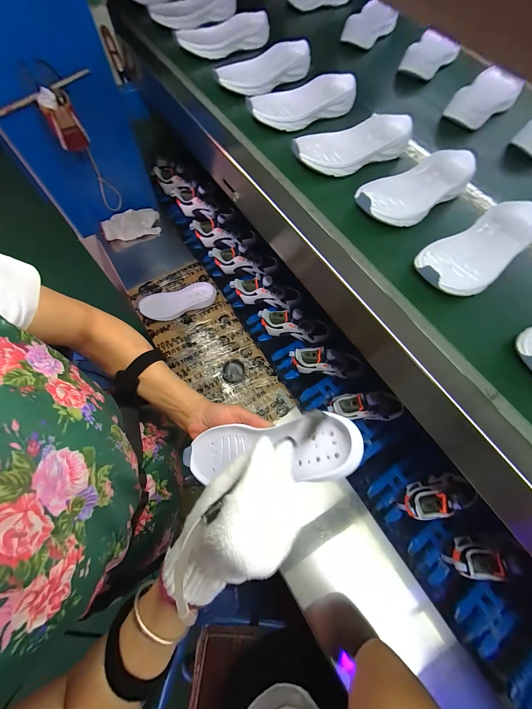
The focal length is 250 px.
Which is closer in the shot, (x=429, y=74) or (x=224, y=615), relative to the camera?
(x=429, y=74)

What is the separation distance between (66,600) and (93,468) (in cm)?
8.3

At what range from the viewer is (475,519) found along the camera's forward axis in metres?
0.605

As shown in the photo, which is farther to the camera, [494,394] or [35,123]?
[35,123]

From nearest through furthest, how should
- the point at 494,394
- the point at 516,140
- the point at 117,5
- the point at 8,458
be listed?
1. the point at 8,458
2. the point at 494,394
3. the point at 516,140
4. the point at 117,5

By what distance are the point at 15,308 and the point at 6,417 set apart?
0.380 feet

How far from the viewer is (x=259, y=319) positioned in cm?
77.2

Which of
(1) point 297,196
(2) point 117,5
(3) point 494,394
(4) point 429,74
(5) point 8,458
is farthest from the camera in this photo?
(2) point 117,5

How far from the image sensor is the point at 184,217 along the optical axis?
0.912 m

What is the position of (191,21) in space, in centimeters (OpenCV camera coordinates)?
(-17.3, -75.1, 59.4)

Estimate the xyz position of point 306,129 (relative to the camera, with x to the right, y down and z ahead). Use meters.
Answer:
(0.072, -0.414, 0.489)

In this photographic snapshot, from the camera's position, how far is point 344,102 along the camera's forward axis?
0.495m

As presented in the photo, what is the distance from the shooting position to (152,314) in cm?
70.3

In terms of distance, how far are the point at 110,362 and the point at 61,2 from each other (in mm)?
832

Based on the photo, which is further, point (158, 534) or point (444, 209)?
point (444, 209)

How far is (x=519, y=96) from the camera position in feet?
1.778

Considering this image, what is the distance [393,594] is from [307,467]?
1138 mm

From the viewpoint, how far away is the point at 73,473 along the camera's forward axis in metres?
0.179

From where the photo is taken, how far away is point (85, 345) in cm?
35.3

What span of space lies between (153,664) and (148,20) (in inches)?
45.92

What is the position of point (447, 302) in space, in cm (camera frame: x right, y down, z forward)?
(25.2, -7.2, 37.4)

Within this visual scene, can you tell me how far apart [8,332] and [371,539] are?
4.715ft

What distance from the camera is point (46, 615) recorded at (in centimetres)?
14.9
